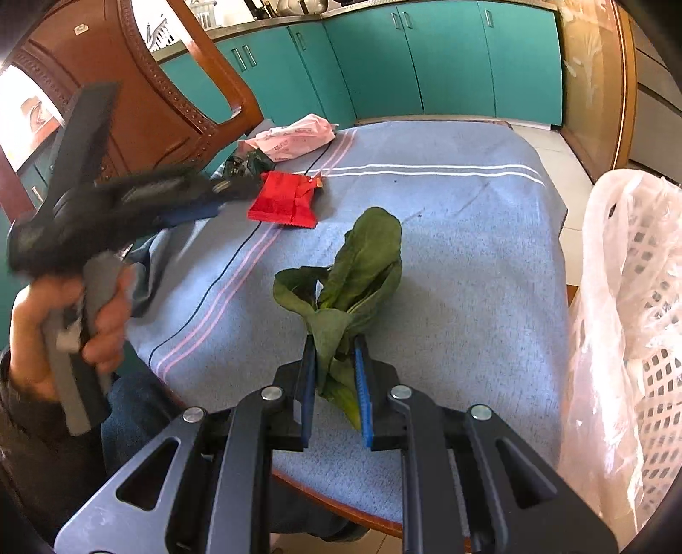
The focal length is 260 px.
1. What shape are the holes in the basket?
They are small and roughly rectangular with rounded corners.
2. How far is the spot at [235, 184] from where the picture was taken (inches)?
5.6 in
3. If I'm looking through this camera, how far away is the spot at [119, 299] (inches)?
4.8 in
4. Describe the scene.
A gripper's two dark jaws hold green leaves above a seat or table draped in blue cloth, with crumpled wrappers toward the back. On the left, a hand holds another dark gripper-like device in front of a carved wooden chair back. Teal cabinets line the background, and a white perforated basket with a plastic liner stands on the right.
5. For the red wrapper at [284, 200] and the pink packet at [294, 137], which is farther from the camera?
the pink packet
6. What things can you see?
I can see green leaves, a blue cloth, red and pink wrappers, a lined white basket, a wooden chair back, teal cabinets, a hand and gripper devices.
